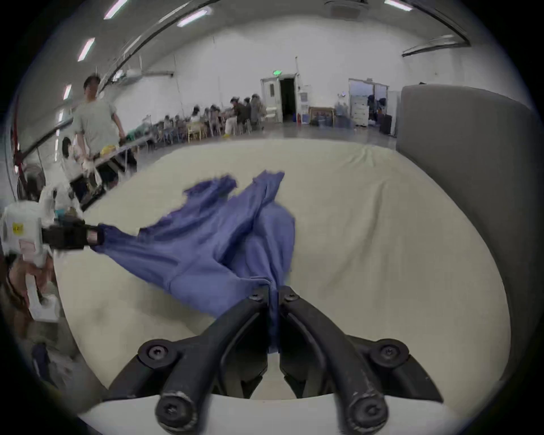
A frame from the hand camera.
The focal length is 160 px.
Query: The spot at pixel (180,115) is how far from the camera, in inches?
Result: I'd say 254.8in.
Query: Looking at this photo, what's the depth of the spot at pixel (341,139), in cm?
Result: Looks like 345.8cm.
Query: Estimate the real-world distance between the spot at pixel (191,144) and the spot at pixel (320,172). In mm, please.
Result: Roughly 5090mm in a straight line.
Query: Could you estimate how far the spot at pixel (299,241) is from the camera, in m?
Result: Close to 0.316m.
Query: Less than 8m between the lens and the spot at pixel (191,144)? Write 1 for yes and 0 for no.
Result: 1
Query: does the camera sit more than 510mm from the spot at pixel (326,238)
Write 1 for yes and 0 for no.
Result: 0
